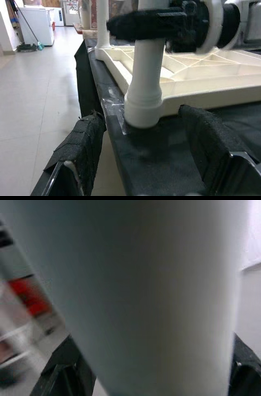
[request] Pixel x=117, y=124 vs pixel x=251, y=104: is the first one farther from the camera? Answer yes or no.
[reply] No.
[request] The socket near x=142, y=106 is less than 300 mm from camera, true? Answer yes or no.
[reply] Yes.
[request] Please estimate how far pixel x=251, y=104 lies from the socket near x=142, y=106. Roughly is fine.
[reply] As the crow flies, pixel x=251, y=104 to the socket near x=142, y=106 is 211 mm.
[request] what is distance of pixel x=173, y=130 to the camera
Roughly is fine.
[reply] The range from the camera to pixel x=173, y=130 is 217 mm.
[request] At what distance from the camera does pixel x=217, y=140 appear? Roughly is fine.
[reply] In camera coordinates, pixel x=217, y=140 has a depth of 66 mm.
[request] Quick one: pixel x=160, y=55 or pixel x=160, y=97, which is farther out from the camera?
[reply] Ranking pixel x=160, y=97 and pixel x=160, y=55 by depth, the farther comes out as pixel x=160, y=97.
